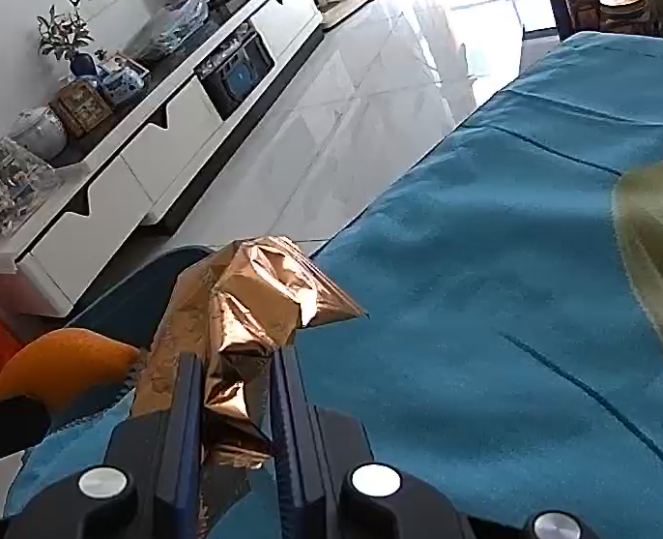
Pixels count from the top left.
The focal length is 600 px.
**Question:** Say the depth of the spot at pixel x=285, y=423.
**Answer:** 10.3 cm

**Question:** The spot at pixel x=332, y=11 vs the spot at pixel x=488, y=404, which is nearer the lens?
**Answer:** the spot at pixel x=488, y=404

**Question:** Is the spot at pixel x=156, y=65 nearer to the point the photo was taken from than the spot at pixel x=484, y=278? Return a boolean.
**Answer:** false

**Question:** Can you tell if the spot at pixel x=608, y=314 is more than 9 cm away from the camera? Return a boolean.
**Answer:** true

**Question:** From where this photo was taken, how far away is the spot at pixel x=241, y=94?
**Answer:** 214.6 cm

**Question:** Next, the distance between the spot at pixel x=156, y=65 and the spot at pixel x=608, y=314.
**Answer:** 211.4 cm

